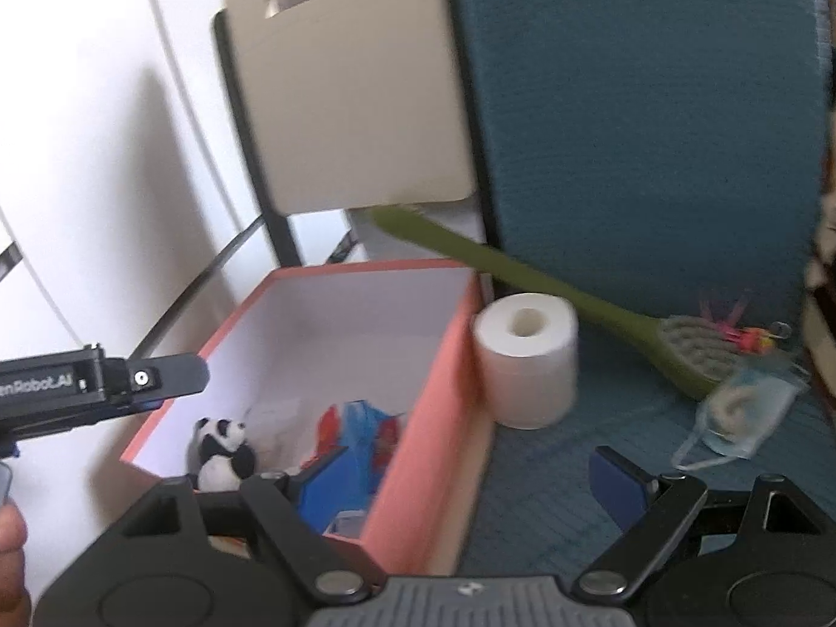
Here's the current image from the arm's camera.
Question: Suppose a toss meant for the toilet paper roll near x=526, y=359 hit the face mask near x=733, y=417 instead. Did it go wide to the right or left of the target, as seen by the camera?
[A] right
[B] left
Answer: A

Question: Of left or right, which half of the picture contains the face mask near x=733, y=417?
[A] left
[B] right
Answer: B

